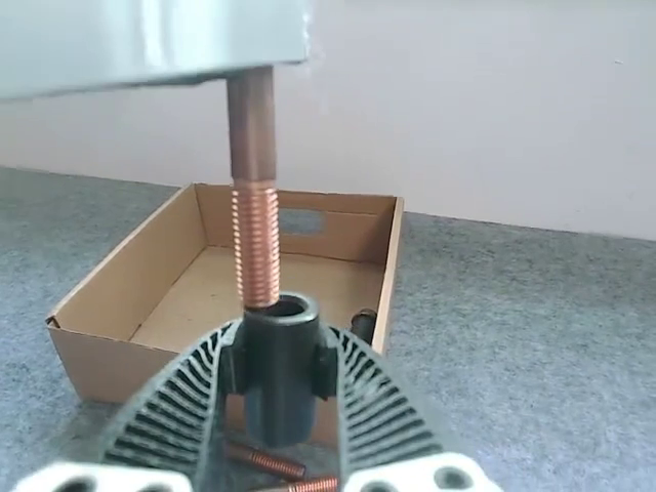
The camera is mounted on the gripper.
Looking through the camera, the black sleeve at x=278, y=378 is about 111 millimetres away.
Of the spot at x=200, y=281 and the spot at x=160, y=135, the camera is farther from the spot at x=160, y=135.
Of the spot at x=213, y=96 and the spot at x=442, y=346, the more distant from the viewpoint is the spot at x=213, y=96.
